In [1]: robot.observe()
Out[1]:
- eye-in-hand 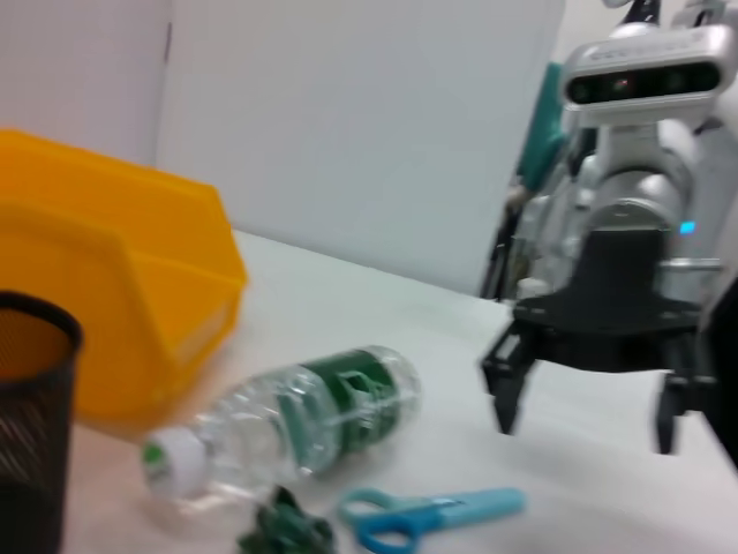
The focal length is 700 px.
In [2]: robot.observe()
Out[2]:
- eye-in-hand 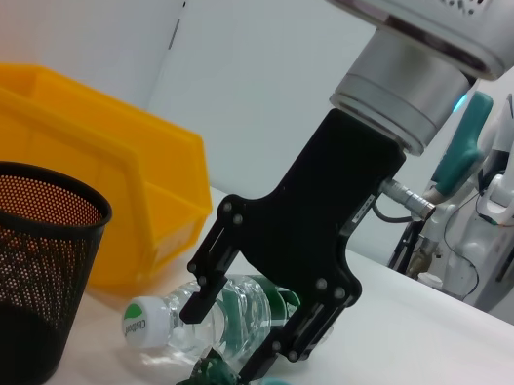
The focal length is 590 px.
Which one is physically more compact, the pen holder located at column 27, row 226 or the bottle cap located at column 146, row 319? the bottle cap
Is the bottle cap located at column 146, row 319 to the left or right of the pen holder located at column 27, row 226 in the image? right
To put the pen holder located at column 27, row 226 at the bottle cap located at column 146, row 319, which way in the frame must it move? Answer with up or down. down
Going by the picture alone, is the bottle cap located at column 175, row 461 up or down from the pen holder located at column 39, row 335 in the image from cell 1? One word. down
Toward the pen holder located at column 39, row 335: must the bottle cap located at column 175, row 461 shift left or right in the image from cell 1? left
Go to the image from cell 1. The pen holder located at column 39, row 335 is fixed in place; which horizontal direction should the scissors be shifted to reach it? left
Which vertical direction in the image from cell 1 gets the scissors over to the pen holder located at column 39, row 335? up
